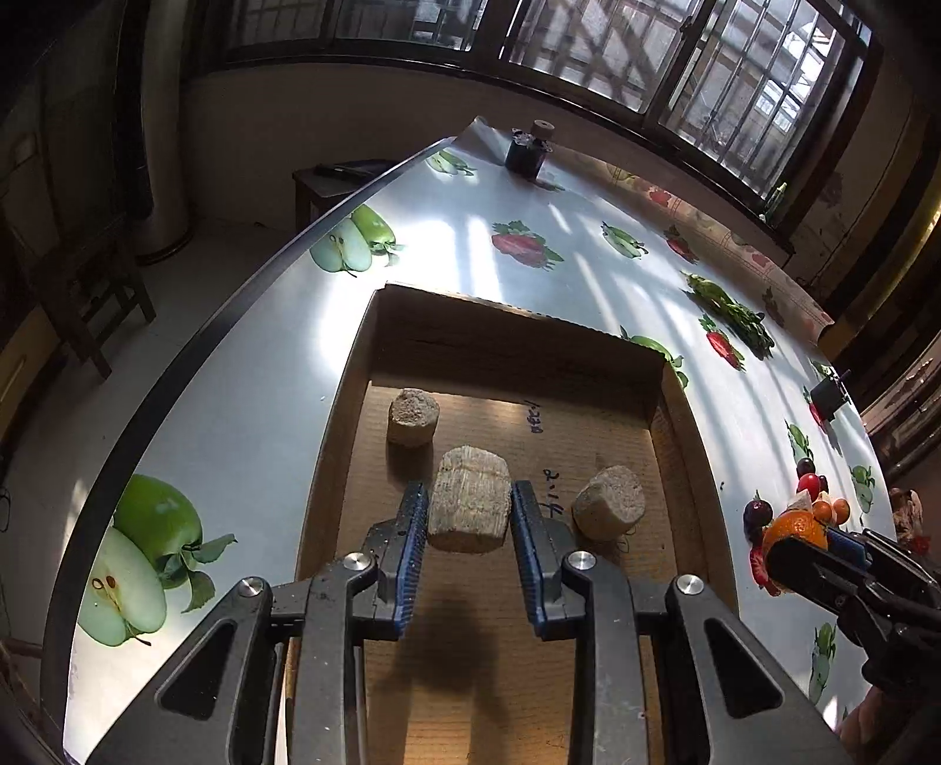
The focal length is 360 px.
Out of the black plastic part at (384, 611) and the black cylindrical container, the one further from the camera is the black cylindrical container.
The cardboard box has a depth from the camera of 22.0 centimetres.
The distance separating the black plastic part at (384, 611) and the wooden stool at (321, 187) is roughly 107.6 centimetres.
